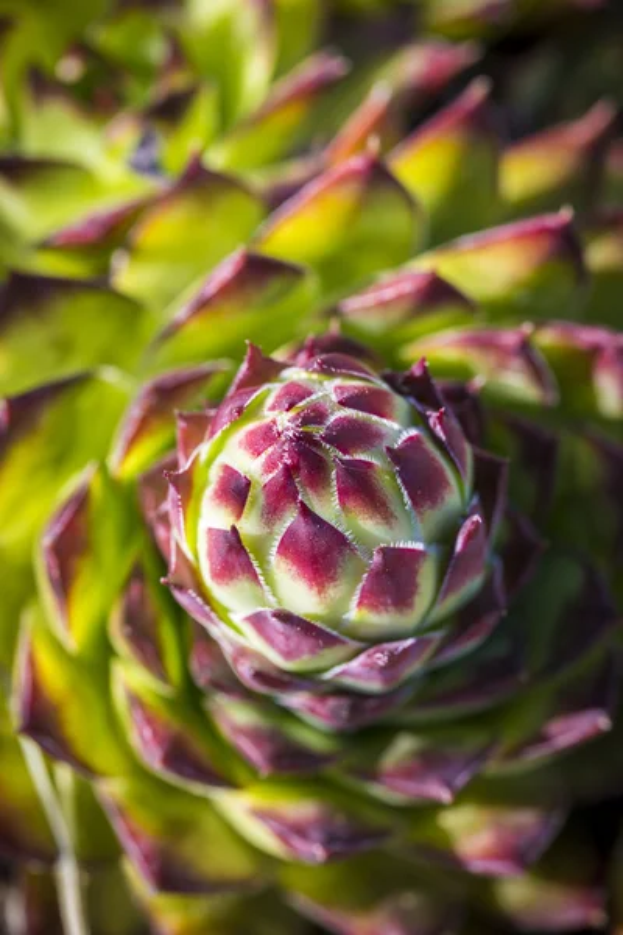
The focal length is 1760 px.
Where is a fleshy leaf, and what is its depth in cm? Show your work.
Location: (87, 557)
Edge pixels: (70, 644), (103, 471)
Size in the image = √((103 − 70)² + (644 − 471)²) = 176 px
Physical size ≈ 1.6 cm
Distance from the camera = focal length × physical size ÷ size in the image = 1760 × 1.6 ÷ 176 = 16.0 cm
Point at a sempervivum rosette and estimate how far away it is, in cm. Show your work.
Location: (332, 533)
Edge pixels: (320, 356), (348, 730)
Size in the image = √((348 − 320)² + (730 − 356)²) = 375 px
Physical size ≈ 3.1 cm
Distance from the camera = focal length × physical size ÷ size in the image = 1760 × 3.1 ÷ 375 = 14.5 cm
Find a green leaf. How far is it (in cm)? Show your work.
Location: (239, 312)
Edge pixels: (147, 356), (313, 276)
Size in the image = √((313 − 147)² + (356 − 276)²) = 184 px
Physical size ≈ 1.7 cm
Distance from the camera = focal length × physical size ÷ size in the image = 1760 × 1.7 ÷ 184 = 16.3 cm
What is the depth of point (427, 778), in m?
0.16
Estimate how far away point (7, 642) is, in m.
0.16
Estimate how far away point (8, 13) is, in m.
0.18
